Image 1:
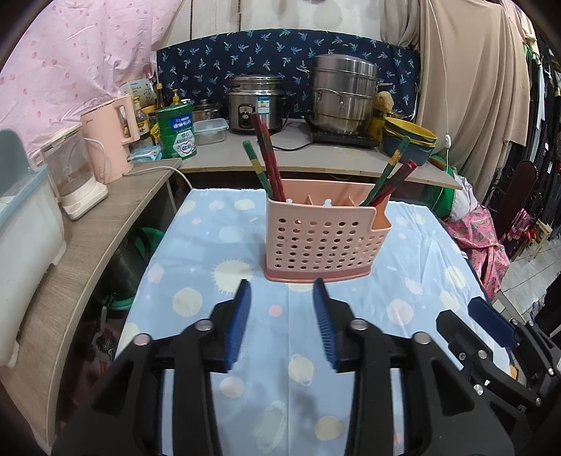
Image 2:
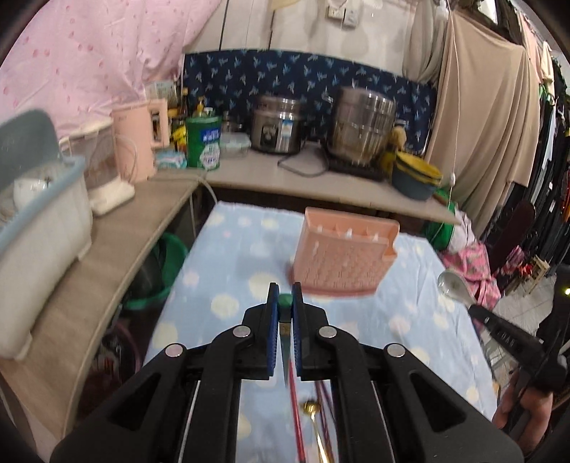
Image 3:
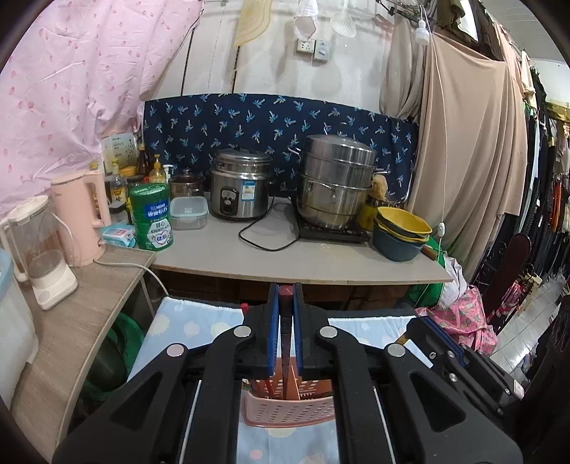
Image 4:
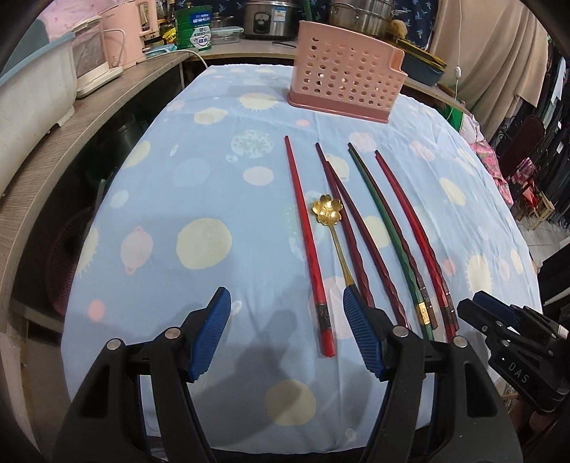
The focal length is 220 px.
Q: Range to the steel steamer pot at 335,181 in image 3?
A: about 27.7 inches
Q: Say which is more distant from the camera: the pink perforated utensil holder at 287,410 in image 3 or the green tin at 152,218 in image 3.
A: the green tin
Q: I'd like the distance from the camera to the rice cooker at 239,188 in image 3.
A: about 30.2 inches
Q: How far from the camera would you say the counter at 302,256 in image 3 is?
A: about 27.1 inches
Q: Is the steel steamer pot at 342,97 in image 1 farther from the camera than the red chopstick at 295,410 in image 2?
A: yes
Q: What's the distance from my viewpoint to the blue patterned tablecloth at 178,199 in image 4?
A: about 7.4 inches
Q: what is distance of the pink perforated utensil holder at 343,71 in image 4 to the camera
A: about 9.9 inches
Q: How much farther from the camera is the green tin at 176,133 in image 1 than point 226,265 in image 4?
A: 16.5 inches
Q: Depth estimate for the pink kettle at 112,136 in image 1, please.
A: about 17.3 inches
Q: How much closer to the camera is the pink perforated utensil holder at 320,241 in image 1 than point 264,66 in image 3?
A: 23.8 inches
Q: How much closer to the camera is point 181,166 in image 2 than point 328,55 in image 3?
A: 7.0 inches
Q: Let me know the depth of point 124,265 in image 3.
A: about 18.0 inches
